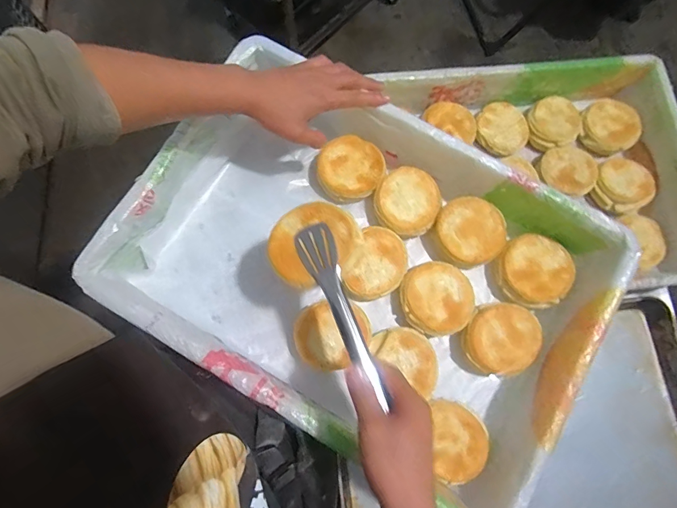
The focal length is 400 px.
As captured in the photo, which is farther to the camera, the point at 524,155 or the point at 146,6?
the point at 146,6

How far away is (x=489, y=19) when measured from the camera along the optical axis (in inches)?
76.42

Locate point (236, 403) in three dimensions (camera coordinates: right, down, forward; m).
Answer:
(-0.119, 0.174, 0.467)

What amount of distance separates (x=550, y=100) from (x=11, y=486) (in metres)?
0.907

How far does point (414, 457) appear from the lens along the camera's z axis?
354 mm

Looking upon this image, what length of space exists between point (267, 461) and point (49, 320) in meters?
0.253

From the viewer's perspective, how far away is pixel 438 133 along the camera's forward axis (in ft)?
1.760

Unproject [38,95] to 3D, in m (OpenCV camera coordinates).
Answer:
(-0.244, -0.129, 0.324)

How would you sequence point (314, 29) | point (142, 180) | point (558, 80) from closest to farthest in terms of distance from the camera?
point (142, 180)
point (558, 80)
point (314, 29)

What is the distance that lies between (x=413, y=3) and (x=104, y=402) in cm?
234.8

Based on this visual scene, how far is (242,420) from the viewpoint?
45.6 cm

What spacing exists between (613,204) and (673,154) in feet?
0.391

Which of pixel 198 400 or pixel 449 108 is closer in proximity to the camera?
pixel 198 400

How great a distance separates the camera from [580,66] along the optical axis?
0.711 m

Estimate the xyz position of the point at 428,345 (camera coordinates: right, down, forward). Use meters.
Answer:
(0.124, 0.126, 0.552)

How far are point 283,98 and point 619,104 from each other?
671mm

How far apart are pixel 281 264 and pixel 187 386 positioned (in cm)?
18.2

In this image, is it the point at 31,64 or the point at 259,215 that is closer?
the point at 31,64

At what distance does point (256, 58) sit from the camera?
0.574 meters

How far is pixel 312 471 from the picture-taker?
45.0 cm

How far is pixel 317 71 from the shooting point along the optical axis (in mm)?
526

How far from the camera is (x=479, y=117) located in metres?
0.778

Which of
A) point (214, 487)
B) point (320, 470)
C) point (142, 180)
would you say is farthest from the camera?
point (142, 180)
